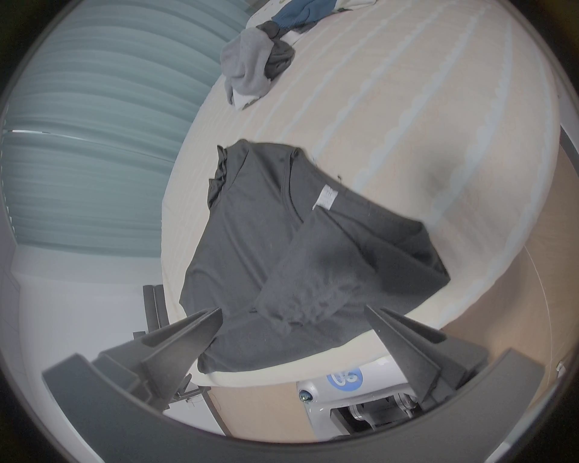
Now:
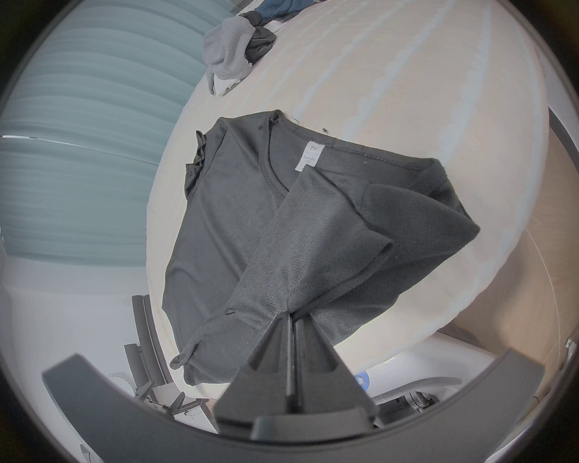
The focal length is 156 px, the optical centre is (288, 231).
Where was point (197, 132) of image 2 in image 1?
[218, 146]
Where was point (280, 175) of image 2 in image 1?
[299, 210]
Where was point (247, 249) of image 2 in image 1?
[269, 267]
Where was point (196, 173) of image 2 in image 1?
[218, 187]
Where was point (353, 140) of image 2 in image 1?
[361, 192]
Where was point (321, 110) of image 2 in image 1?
[337, 154]
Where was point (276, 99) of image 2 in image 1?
[297, 131]
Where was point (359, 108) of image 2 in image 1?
[371, 160]
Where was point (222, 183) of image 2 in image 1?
[245, 204]
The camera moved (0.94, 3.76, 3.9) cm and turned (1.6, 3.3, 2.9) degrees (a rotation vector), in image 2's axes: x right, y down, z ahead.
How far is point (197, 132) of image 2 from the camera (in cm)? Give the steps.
Same point in image 1: (218, 146)
Lens distortion: too large to triangulate
Depth ≈ 29.4 cm
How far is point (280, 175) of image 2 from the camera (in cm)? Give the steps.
Same point in image 1: (299, 210)
Lens distortion: small
Corrected for the turn = (299, 210) rotated by (-1.6, -3.3, -2.9) degrees = (289, 214)
Shift in y = 214 - 175 = 39 px
Pixels from centre = 214 - 231 = -17 px
Depth = (focal length * move down - pixels from centre * move ahead) / shift = (156 * 3.76 - (-17) * 3.9) / 39 = (586.56 - (-66.3)) / 39 = 652.86 / 39 = 16.7 cm
